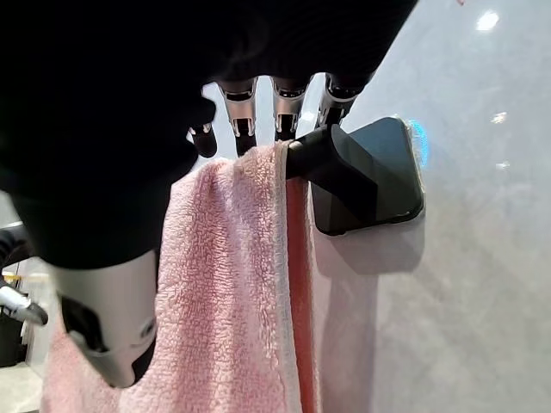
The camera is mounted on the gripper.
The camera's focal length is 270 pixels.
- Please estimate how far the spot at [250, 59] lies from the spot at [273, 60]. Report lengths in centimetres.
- The distance is about 0.7 centimetres.
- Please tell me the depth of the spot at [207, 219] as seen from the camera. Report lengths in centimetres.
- The spot at [207, 219] sits about 14.2 centimetres away.
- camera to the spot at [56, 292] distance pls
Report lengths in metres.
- It's about 0.070 metres away.
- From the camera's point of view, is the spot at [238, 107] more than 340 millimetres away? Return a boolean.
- false
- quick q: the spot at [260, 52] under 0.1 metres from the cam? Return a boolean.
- true
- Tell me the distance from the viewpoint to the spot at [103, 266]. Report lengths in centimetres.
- I'd say 6.1 centimetres.
